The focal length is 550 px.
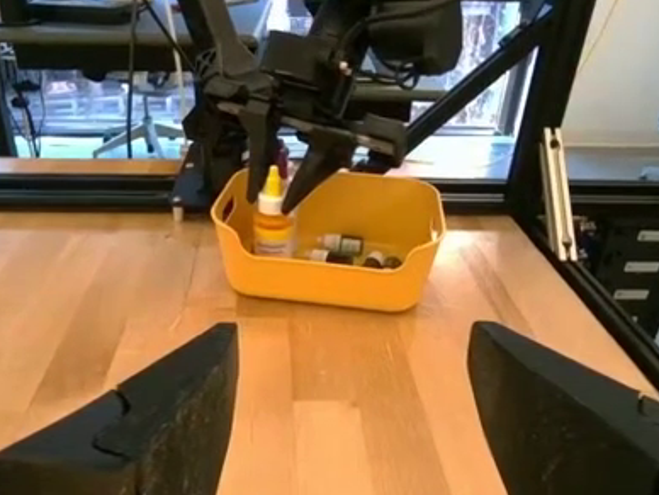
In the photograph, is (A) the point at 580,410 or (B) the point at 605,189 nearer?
(A) the point at 580,410

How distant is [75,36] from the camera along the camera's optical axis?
864 millimetres

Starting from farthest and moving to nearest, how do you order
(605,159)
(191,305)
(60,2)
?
1. (605,159)
2. (60,2)
3. (191,305)

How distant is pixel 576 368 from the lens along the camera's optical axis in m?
0.085

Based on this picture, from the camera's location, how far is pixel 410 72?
0.477 metres

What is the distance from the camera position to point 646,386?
446mm

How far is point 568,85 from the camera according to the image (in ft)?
2.020

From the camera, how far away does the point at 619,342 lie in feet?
1.630

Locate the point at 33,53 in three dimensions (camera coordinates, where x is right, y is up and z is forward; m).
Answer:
(-0.494, 0.323, 0.879)

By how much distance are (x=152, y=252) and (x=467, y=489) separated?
37.3 centimetres

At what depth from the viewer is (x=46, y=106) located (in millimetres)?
2957

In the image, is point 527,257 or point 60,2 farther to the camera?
point 60,2

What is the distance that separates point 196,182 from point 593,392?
2.033 feet

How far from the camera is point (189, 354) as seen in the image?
0.087 m

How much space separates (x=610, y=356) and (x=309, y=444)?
0.273 meters

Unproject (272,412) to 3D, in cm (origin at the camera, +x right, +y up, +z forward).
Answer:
(-4.1, -11.7, 38.6)

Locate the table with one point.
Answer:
[309, 426]

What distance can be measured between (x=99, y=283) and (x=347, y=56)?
304 mm
